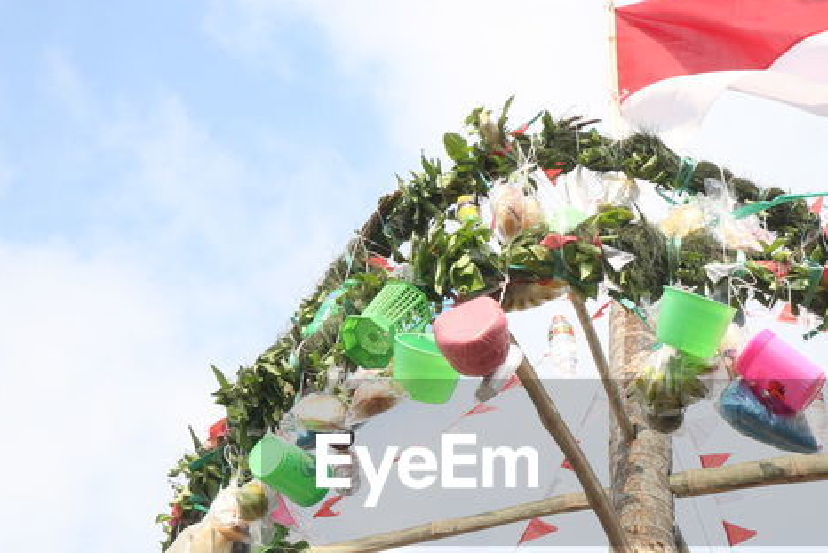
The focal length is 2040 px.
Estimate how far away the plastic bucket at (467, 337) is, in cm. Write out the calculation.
Edge pixels: (481, 296), (481, 378)
Physical span ≈ 30.1 cm
Span in pixels = 378 - 296 = 82 px
Distance from the camera = focal length * physical span / span in pixels = 2040 * 30.1 / 82 = 748.8 cm
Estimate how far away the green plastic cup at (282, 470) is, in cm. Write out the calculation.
Edge pixels: (252, 448), (328, 494)
Physical span ≈ 35.5 cm
Span in pixels = sqrt((328 - 252)^2 + (494 - 448)^2) = 89 px
Distance from the camera = focal length * physical span / span in pixels = 2040 * 35.5 / 89 = 813.7 cm
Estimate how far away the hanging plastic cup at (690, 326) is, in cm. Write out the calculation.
Edge pixels: (655, 307), (727, 336)
Physical span ≈ 28.7 cm
Span in pixels = sqrt((727 - 655)^2 + (336 - 307)^2) = 78 px
Distance from the camera = focal length * physical span / span in pixels = 2040 * 28.7 / 78 = 750.6 cm
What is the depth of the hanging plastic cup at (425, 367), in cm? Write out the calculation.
Edge pixels: (426, 330), (426, 403)
Physical span ≈ 27.8 cm
Span in pixels = 403 - 330 = 73 px
Distance from the camera = focal length * physical span / span in pixels = 2040 * 27.8 / 73 = 776.9 cm
